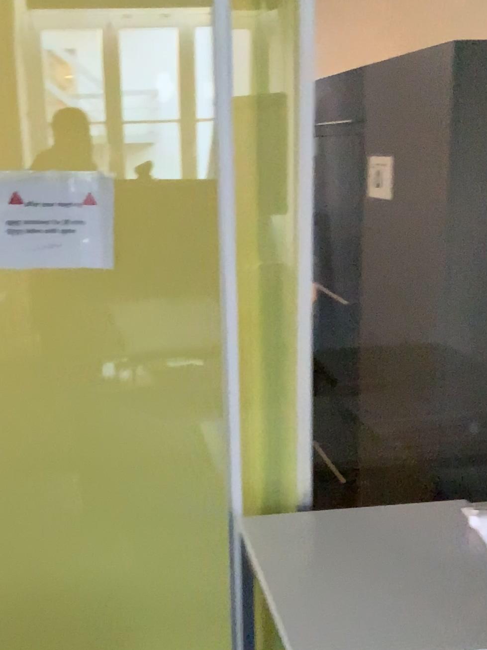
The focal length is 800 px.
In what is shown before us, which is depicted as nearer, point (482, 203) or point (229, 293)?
point (229, 293)

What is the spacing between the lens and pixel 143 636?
7.08ft

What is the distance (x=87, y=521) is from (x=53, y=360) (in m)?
0.44

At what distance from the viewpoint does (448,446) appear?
2.41 m

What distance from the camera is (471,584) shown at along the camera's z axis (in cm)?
169

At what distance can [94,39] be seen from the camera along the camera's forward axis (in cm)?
179

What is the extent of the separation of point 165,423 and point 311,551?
1.59 feet

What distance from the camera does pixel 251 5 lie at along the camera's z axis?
1856 mm

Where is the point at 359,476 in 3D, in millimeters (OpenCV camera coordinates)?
(427, 558, 2969)

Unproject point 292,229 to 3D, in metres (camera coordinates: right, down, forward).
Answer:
(0.12, -0.23, 1.98)

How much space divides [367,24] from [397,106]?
206cm

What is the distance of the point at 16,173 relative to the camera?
182 centimetres

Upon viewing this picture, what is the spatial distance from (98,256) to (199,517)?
29.4 inches

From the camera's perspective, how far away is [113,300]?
76.2 inches

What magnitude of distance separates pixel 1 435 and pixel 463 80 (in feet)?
4.98

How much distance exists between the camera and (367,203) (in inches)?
110

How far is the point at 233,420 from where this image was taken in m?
2.01

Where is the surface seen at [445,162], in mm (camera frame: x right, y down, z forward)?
(550, -443, 2215)

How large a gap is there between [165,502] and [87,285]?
0.61m
